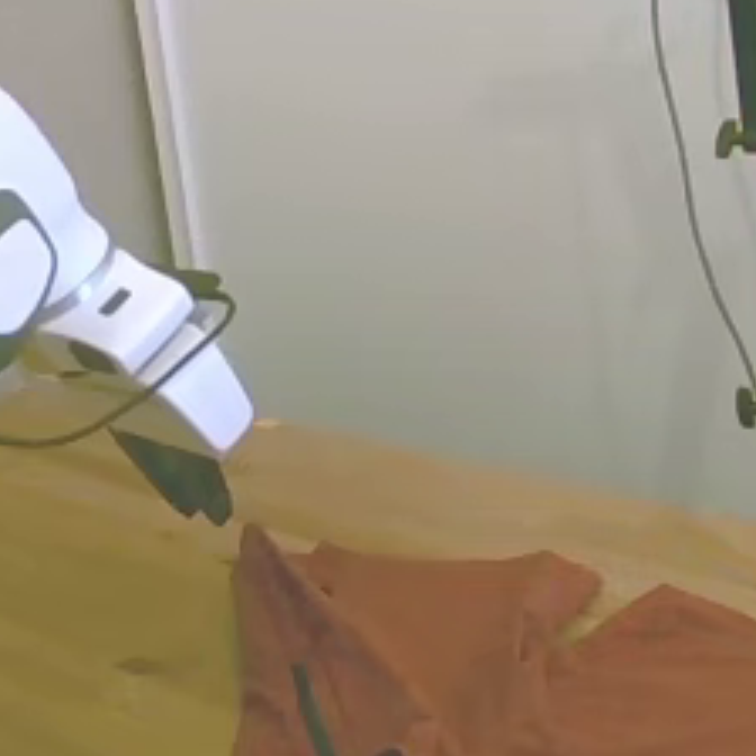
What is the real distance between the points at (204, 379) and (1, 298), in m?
0.140
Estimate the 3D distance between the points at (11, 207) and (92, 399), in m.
0.193
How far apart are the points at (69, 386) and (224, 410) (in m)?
0.139
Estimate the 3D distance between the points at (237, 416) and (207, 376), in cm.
3.4
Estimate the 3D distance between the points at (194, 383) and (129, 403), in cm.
7.0
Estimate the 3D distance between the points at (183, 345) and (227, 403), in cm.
4.4
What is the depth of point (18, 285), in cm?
72.0
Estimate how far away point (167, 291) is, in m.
0.789
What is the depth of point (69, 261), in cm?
78.7
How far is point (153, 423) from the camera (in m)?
0.833
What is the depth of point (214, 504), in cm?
90.4
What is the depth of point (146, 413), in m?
0.829
